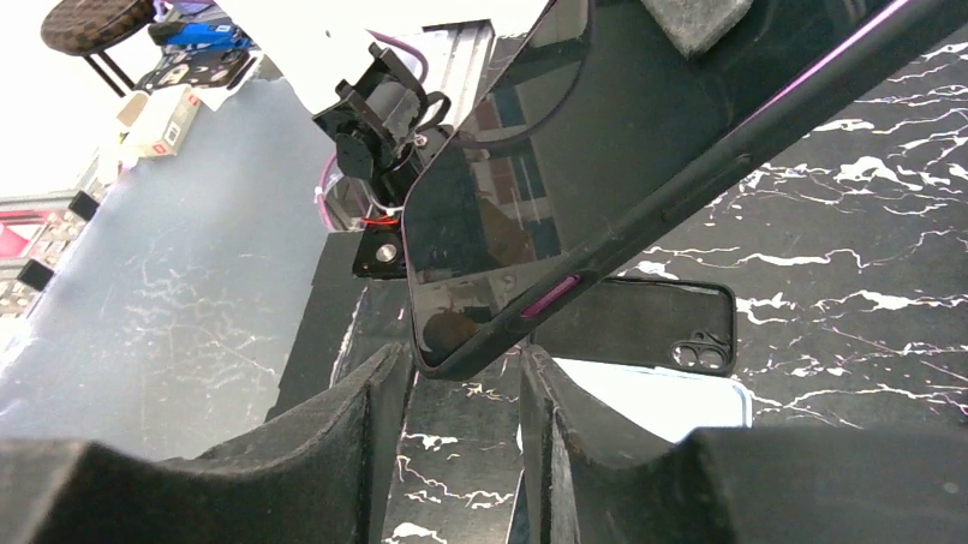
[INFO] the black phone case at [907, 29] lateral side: Right.
